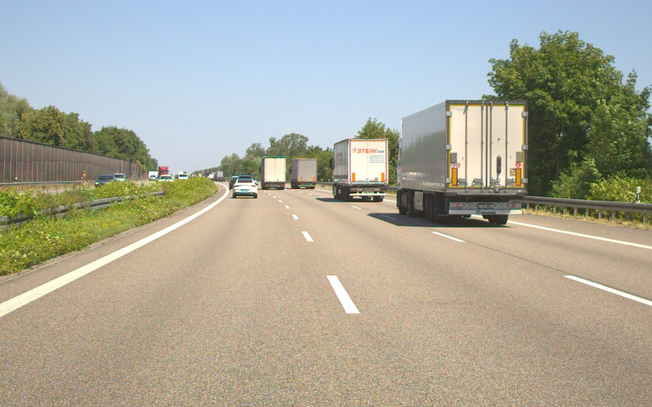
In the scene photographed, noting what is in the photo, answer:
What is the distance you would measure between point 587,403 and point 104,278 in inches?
471

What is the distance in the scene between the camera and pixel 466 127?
41.8 meters

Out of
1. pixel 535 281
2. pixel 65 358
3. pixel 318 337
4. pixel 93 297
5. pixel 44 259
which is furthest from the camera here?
pixel 44 259

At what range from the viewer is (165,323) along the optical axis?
1400 centimetres

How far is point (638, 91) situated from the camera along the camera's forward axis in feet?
226

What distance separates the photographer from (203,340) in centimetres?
1267

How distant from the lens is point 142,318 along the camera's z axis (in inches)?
571

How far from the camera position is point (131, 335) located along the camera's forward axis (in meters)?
12.9

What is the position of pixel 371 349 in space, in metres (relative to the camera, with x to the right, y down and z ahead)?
(0.40, 1.29, 12.10)

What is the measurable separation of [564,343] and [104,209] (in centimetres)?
2741

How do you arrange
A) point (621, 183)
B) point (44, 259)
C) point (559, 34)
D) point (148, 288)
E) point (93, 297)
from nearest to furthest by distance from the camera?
point (93, 297)
point (148, 288)
point (44, 259)
point (621, 183)
point (559, 34)

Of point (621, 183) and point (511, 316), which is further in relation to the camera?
point (621, 183)

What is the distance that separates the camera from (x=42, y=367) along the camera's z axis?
1082 cm

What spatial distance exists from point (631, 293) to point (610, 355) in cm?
670

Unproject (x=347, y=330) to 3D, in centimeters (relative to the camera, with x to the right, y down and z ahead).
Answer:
(22, 126, 1362)

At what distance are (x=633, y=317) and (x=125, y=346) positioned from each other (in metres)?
5.89

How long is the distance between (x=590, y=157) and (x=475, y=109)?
31.9 m

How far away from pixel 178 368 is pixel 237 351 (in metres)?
1.04

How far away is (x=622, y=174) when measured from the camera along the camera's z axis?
5827 cm

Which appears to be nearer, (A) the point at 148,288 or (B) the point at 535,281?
(A) the point at 148,288

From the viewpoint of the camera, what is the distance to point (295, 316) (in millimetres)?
14792

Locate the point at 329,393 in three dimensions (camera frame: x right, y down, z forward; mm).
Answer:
(22, 1332, 9594)

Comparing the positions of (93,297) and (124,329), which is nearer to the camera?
(124,329)
